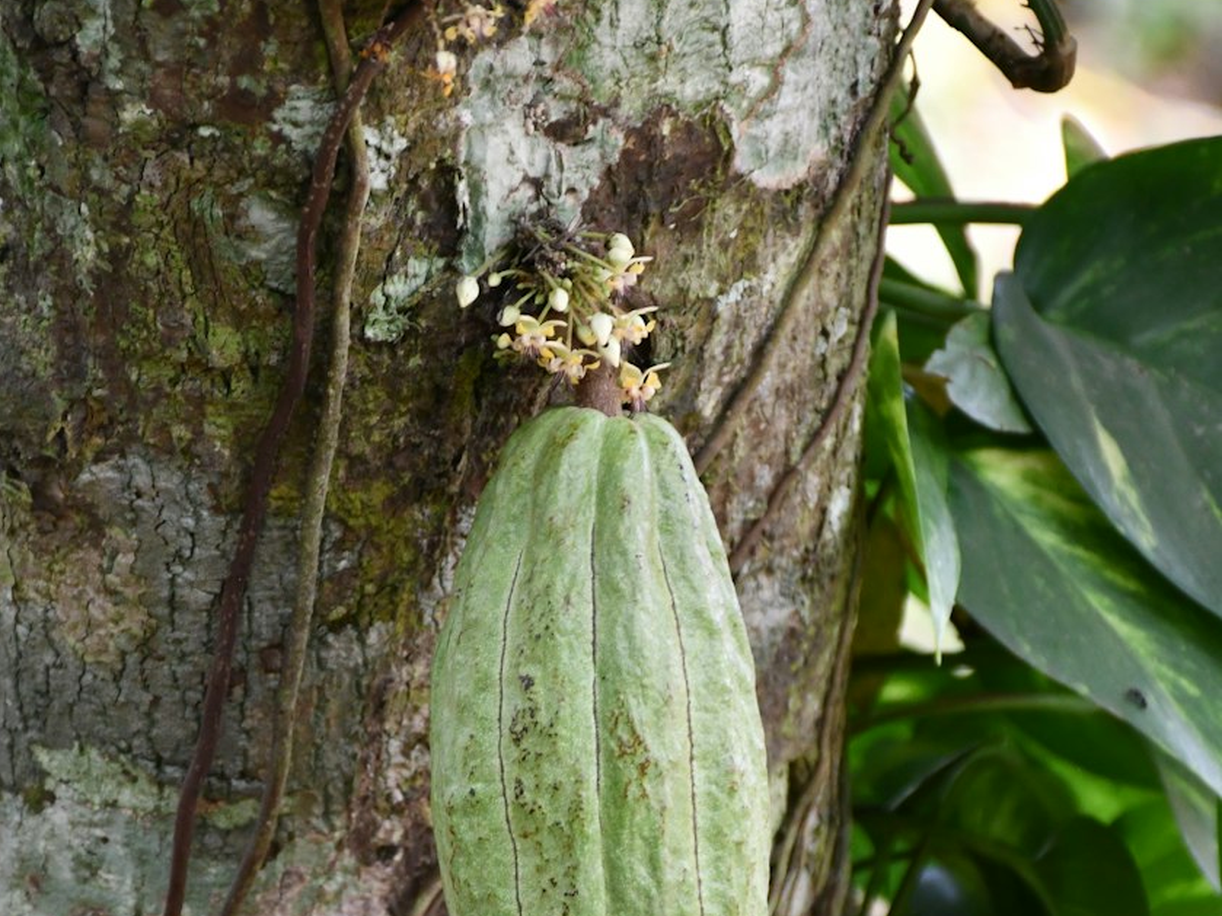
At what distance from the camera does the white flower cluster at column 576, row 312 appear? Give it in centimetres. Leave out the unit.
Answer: 56.3
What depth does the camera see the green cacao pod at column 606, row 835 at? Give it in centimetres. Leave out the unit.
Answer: 52.7
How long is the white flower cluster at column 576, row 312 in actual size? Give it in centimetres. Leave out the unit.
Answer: 4.5
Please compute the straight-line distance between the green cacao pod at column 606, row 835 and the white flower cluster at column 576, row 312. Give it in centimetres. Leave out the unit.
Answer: 11.1
